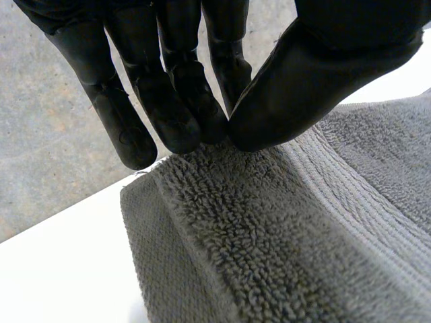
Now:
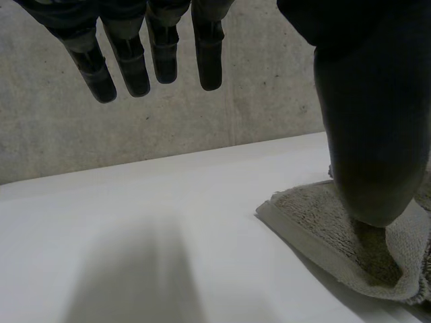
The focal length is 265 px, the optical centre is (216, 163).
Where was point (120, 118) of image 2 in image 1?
[91, 132]
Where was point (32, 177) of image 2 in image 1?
[10, 236]
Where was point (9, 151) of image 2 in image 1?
out of view
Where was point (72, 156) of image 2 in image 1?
[50, 195]
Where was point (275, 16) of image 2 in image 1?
out of view
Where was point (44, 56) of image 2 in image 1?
out of view
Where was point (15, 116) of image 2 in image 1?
out of view
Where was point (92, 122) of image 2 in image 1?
[60, 147]
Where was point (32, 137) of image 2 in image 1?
out of view
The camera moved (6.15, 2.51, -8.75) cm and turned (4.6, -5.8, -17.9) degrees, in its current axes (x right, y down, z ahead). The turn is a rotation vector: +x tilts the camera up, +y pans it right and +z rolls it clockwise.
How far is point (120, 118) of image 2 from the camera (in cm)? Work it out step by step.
In image 1: (91, 132)
Lens distortion: small
Corrected for the turn = (91, 132) rotated by (-4.6, 5.8, 17.9) degrees = (135, 123)
Disparity in x = 135 − 120 = 15 px
Pixels from centre = 135 − 216 = -81 px
Depth = (focal length × move right − pixels from centre × move ahead) / disparity = (265 × 6.15 − (-81) × (-8.75)) / 15 = (1629.75 − 708.75) / 15 = 921 / 15 = 61.4 cm
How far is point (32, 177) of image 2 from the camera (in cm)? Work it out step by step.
In image 1: (10, 236)
Lens distortion: small
Corrected for the turn = (10, 236) rotated by (-4.6, 5.8, 17.9) degrees = (33, 193)
Disparity in y = 193 − 177 = 16 px
Pixels from centre = 193 − 163 = 30 px
Depth = (focal length × move down − pixels from centre × move ahead) / disparity = (265 × 2.51 − 30 × (-8.75)) / 16 = (665.15 − (-262.5)) / 16 = 927.65 / 16 = 58.0 cm
